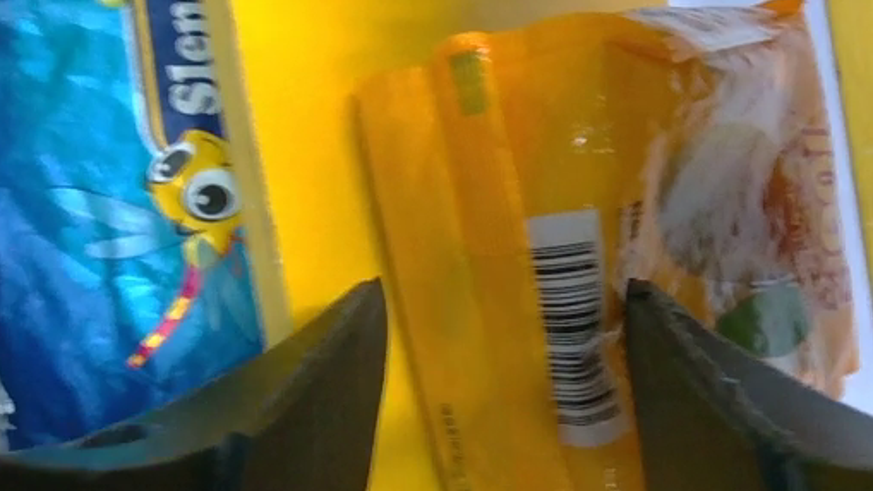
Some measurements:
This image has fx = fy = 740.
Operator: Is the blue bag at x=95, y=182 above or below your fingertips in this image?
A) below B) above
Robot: B) above
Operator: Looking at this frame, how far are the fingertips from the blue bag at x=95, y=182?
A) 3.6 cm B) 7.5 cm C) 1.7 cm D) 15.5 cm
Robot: D) 15.5 cm
